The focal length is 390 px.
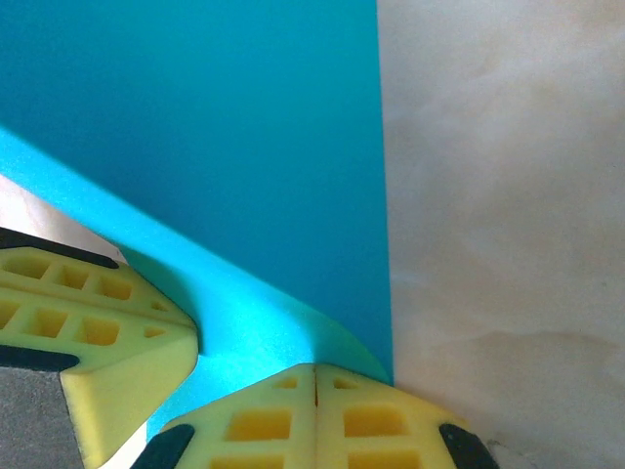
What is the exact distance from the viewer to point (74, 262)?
0.394 ft

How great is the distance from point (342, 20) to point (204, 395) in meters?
0.12

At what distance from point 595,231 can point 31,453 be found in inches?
4.89

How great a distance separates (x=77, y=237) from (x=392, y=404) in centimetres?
14.5

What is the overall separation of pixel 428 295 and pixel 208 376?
0.09m

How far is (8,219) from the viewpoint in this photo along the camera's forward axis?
0.21m

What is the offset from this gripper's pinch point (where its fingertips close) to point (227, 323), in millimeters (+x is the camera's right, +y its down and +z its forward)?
(-25, -11, 16)

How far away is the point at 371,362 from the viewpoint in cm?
8.1

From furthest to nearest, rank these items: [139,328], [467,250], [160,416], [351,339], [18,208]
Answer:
1. [18,208]
2. [160,416]
3. [139,328]
4. [351,339]
5. [467,250]

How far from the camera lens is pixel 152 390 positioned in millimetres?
108

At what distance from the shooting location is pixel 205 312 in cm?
11.5

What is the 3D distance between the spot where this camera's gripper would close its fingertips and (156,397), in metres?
0.05

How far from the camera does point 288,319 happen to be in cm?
9.2

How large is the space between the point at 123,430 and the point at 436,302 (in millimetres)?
90

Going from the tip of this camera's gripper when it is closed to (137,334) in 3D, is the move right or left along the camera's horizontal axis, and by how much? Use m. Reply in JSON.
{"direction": "left", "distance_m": 0.049}

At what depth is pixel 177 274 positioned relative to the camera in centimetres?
11.7

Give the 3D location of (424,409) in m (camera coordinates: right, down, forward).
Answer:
(0.020, 0.031, 0.068)

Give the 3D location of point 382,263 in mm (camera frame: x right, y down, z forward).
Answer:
(13, 5, 73)

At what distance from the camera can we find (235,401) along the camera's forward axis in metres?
0.07

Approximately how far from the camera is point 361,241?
0.242ft

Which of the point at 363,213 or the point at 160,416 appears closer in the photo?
the point at 363,213

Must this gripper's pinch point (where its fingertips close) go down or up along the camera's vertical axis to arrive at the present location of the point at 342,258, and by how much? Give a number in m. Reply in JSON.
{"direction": "up", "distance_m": 0.031}

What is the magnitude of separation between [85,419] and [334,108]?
0.09m

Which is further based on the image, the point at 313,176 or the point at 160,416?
the point at 160,416

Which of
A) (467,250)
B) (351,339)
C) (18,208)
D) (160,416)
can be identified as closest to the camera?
(467,250)

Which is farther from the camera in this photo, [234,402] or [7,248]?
[7,248]

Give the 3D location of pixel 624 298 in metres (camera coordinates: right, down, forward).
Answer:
(0.042, 0.008, 0.051)
